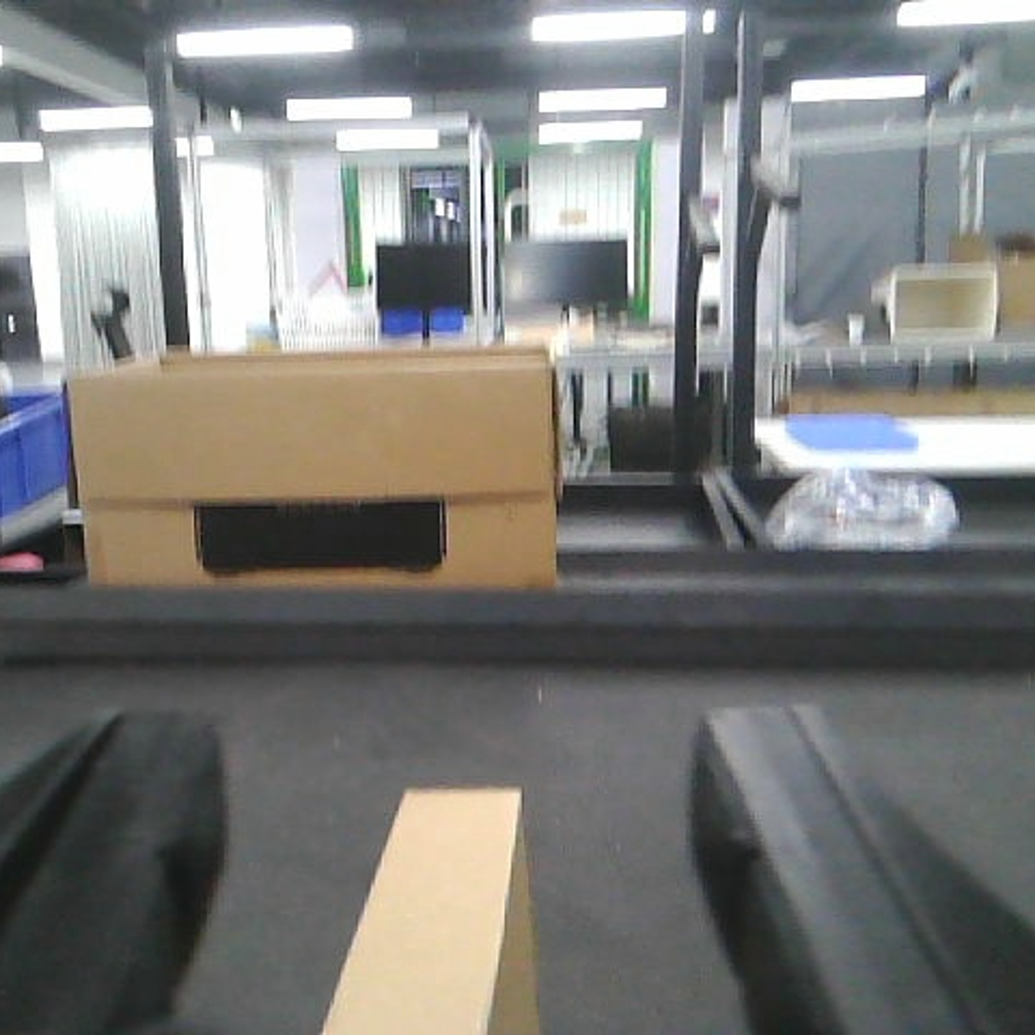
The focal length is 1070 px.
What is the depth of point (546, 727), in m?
0.88
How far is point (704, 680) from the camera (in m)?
0.96
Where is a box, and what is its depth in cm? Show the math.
Location: (352, 468)
Edge pixels: (78, 468), (555, 468)
Apparent size = 555 - 78 = 477 px
True size: about 44.9 cm
Distance = focal length * true size / apparent size = 1070 * 44.9 / 477 = 100.7 cm
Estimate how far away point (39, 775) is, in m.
0.09
